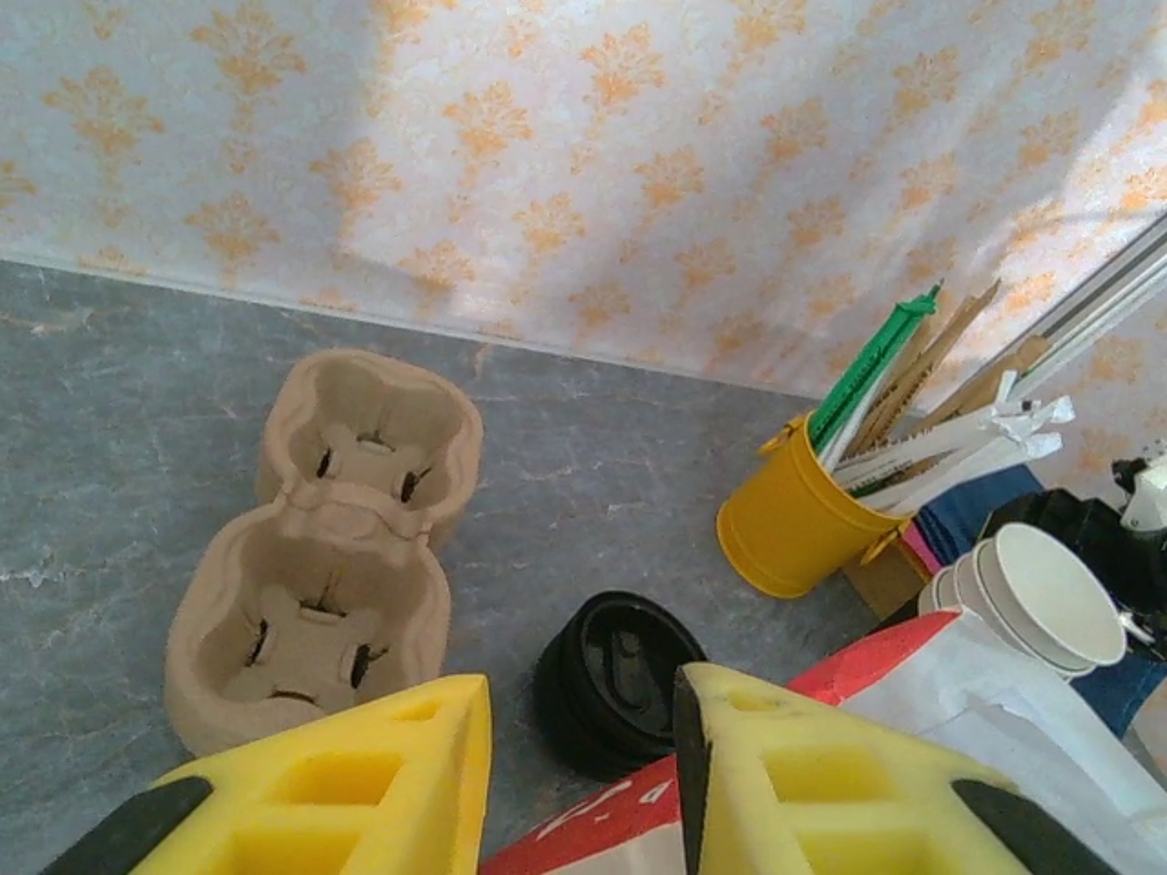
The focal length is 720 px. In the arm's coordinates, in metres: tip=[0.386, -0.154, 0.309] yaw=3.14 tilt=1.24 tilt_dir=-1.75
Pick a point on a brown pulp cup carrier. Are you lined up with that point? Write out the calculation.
Brown pulp cup carrier: pixel (338, 545)
Where the gripper would land if it went straight down: below the image
Offset right in the image ≈ -0.023 m
Offset up in the image ≈ 0.149 m
Image right, in the arm's axes = (cos(yaw), sin(yaw)) = (cos(3.14), sin(3.14)) = (-1.000, 0.002)
Image up, in the arm's axes = (-sin(yaw), cos(yaw)) = (-0.002, -1.000)
Move = offset right × image right + offset up × image up = -0.023 × (-1.000, 0.002) + 0.149 × (-0.002, -1.000) = (0.023, -0.149) m
Goal = tip + move = (0.386, -0.154) + (0.023, -0.149) = (0.409, -0.303) m
Length of the move = √(0.023² + (-0.149)²) = 0.151 m
Lined up (within 0.02 m)? 0.151 ≥ 0.02, so no
